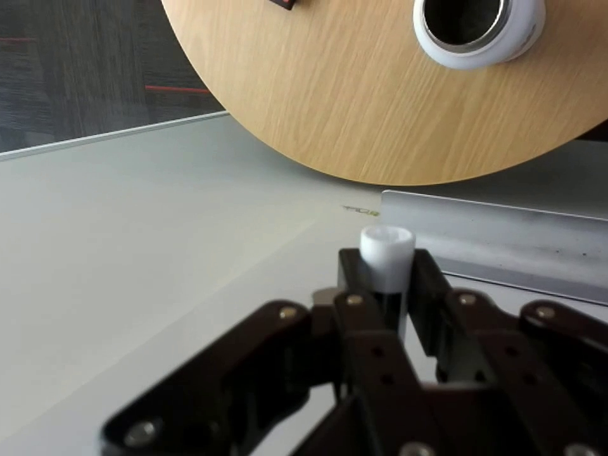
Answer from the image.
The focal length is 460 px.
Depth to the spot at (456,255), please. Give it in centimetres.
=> Approximately 41.2 centimeters
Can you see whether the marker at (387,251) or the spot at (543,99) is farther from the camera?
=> The spot at (543,99)
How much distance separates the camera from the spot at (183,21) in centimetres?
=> Approximately 71.6 centimeters
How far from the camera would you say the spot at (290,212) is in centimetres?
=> Approximately 59.7 centimeters
